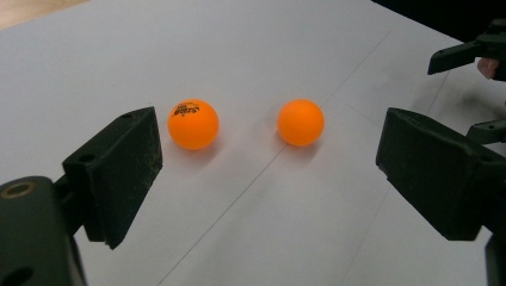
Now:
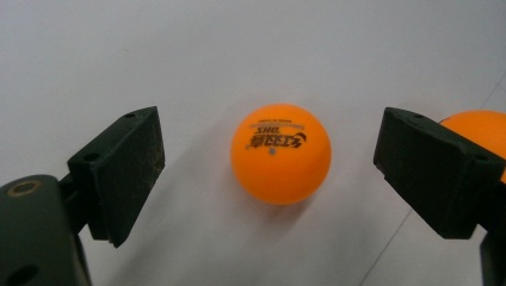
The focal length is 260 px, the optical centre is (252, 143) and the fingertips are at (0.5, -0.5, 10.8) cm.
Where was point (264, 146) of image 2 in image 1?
[179, 113]
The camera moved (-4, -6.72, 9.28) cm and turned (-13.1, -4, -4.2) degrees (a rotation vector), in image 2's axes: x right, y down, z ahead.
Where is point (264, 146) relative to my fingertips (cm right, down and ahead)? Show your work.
Match in image 1: (179, 113)
Lens distortion: small
Without the rotation = (179, 113) rotated by (13.1, 4, 4.2) degrees = (199, 46)
Shift in y = 46 - 146 = -100 px
Pixels from centre = 46 - 143 = -97 px
Depth = (focal length * move down - pixels from centre * move ahead) / shift = (260 * (-6.72) - (-97) * 9.28) / (-100) = (-1747.2 - (-900.16)) / (-100) = -847.04 / (-100) = 8.5 cm
Right of the camera = (x - centre x) * depth / focal length = (264 - 252) * 8.5 / 260 = 0.4 cm
Down from the camera = (y - centre y) * depth / focal length = (146 - 143) * 8.5 / 260 = 0.1 cm
Offset = (right, down, depth) - fingertips = (0.4, 0.1, 8.5) - (0.5, -0.5, 10.8) = (-0.1, 0.6, -2.3) cm
Between the fingers? yes
